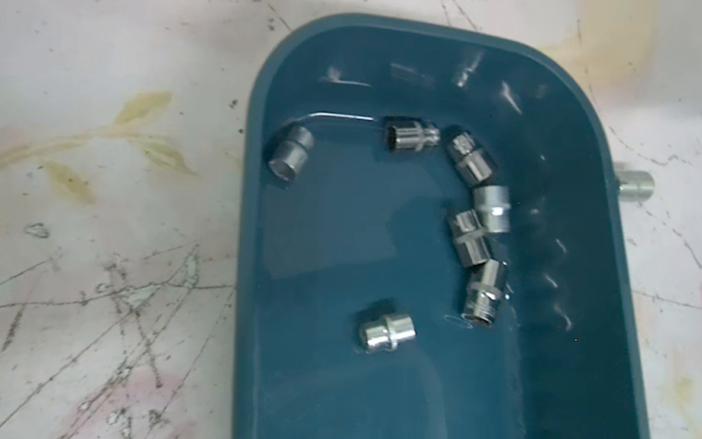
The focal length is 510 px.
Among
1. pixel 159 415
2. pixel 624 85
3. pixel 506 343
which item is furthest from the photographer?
pixel 624 85

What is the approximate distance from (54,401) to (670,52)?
420mm

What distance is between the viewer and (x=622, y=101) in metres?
0.348

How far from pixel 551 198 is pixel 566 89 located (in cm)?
5.2

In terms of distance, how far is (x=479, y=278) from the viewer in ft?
0.880

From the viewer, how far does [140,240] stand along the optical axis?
0.226 m

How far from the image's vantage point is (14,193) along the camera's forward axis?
0.211m

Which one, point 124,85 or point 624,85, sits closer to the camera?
point 124,85

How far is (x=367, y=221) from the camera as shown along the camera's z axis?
0.265 m

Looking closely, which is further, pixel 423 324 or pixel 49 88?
pixel 423 324

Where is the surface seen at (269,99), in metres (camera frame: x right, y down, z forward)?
(-0.033, -0.045, 0.200)

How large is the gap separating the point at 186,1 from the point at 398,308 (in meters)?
0.181

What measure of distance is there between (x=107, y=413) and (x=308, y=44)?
0.165m

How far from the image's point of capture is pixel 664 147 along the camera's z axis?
1.158 feet

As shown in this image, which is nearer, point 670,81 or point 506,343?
point 506,343

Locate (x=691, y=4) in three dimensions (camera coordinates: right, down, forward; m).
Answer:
(0.244, -0.147, 0.390)

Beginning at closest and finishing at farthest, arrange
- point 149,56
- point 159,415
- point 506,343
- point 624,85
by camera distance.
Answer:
point 159,415 < point 149,56 < point 506,343 < point 624,85

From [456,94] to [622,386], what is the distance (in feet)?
0.473

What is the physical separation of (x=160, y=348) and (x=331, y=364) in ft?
0.257

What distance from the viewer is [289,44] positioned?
7.69 inches

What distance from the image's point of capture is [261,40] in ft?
0.871

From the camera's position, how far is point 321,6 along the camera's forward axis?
0.927 feet

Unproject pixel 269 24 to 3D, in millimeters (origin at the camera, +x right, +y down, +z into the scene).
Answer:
(-45, -98, 269)
